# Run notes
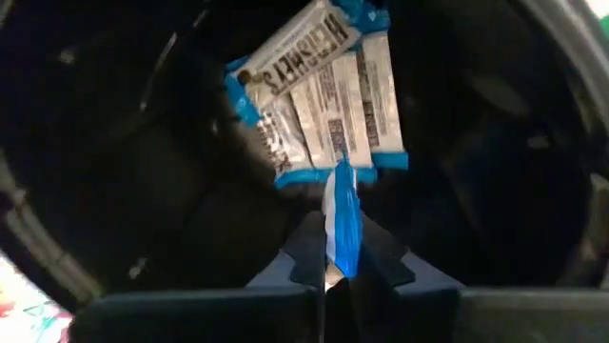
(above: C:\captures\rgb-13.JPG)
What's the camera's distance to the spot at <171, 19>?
12.2 cm
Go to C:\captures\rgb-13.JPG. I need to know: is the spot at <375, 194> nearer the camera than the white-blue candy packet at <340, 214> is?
no
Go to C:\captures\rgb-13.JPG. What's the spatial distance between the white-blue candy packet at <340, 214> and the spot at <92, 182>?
10.4 cm
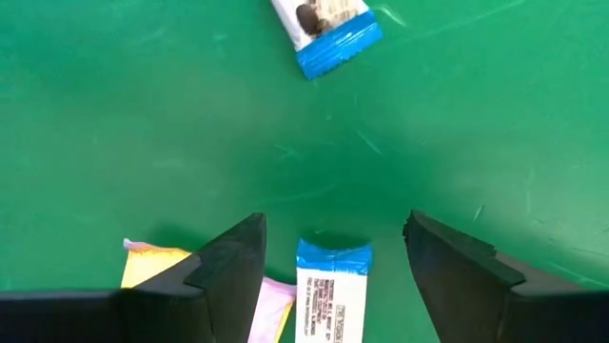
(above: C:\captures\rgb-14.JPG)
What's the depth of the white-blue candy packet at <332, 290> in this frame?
13.1 cm
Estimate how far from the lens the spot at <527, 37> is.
11.7 cm
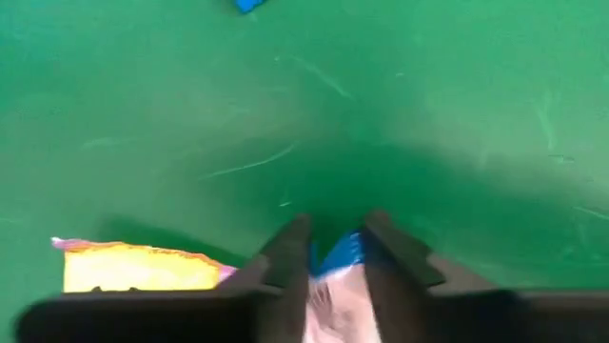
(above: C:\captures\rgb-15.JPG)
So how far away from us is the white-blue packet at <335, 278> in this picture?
10.0 cm
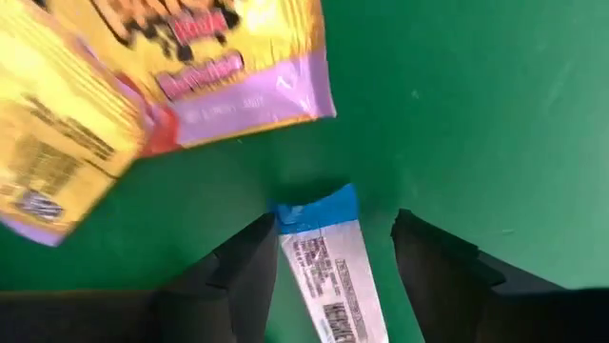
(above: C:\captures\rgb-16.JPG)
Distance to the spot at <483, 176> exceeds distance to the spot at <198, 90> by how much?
2.2 cm
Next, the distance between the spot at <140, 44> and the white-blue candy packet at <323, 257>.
8.9 cm
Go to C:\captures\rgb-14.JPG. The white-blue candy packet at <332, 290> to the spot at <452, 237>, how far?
6.6 cm
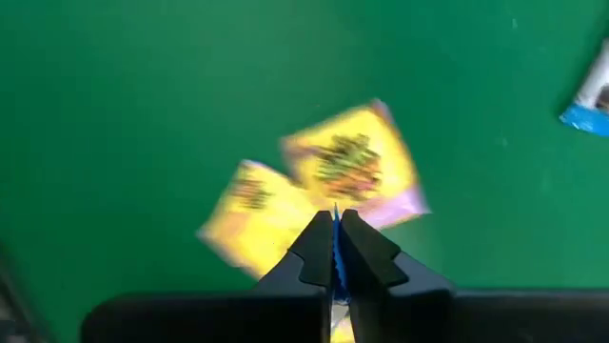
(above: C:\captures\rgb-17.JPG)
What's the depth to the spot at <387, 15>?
17.9 cm
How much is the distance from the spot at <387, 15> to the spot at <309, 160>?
9.8 cm
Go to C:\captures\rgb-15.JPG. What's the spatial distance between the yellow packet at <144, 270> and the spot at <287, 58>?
9.0 cm
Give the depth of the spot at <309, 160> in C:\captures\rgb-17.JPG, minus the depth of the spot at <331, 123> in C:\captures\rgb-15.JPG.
9.8 cm
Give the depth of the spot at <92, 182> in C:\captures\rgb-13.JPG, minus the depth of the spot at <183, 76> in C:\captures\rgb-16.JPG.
4.0 cm
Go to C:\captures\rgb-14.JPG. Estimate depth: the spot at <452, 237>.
8.1 cm
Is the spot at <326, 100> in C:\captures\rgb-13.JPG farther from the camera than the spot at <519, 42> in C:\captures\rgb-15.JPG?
yes
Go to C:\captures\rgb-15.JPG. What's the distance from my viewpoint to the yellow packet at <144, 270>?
11.0 cm
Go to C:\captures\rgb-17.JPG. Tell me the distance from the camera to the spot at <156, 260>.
24.0 cm
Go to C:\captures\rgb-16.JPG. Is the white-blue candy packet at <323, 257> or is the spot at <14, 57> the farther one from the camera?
the white-blue candy packet at <323, 257>
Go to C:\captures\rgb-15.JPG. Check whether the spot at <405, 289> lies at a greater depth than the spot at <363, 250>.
no
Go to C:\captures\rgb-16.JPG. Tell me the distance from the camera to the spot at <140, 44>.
8.0 cm
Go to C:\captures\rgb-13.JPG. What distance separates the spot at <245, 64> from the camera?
17.1 cm
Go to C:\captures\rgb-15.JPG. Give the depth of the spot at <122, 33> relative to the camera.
10.2 cm
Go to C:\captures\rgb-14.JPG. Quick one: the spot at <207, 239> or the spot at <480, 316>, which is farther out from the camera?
the spot at <207, 239>
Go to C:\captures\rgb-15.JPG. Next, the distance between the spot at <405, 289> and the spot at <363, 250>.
3.1 cm
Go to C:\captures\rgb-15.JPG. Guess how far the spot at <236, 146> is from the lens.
10.4 cm
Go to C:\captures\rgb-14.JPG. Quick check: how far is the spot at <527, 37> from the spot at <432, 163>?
5.9 cm
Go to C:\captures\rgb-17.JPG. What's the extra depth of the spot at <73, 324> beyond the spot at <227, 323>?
23.5 cm
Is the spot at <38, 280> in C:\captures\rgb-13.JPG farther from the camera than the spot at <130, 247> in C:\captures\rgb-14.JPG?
no
